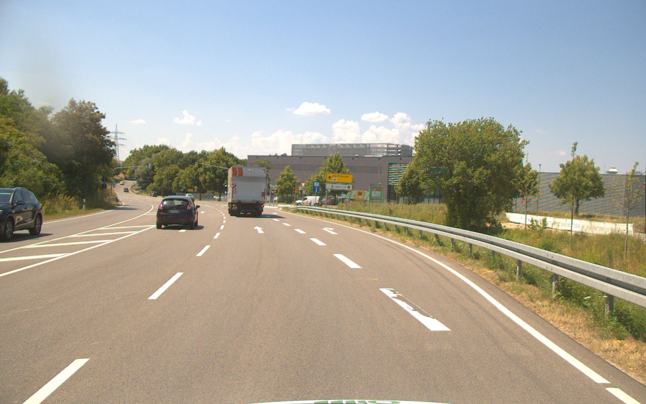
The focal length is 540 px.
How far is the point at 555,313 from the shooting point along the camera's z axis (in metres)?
7.57

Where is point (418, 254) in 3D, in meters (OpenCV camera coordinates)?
(2.64, 1.54, 15.90)

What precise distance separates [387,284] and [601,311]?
3.83m

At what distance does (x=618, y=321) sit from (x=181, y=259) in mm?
9711

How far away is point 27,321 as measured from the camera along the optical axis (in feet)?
21.5

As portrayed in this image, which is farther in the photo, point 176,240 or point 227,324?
point 176,240

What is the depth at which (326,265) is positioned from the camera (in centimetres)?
1250

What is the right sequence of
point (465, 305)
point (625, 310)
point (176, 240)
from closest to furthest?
point (625, 310)
point (465, 305)
point (176, 240)

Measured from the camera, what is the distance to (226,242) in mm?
18102

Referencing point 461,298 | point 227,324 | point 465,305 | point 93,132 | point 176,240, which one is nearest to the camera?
point 227,324

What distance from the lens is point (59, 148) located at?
162ft

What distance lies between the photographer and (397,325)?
6.75 metres

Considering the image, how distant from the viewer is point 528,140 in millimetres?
33377

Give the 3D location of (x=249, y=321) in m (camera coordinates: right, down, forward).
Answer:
(-1.00, 1.49, 6.91)

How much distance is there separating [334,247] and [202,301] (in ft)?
31.2

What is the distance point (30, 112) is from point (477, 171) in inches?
1904

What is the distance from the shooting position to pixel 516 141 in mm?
33901

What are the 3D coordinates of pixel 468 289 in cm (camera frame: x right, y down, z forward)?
(251, 155, 971)

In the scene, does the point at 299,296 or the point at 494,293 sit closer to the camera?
the point at 299,296

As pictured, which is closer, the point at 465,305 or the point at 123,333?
the point at 123,333

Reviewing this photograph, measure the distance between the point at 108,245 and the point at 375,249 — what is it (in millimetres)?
8235

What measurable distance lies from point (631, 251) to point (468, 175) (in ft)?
41.3

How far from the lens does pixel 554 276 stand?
9.14 m
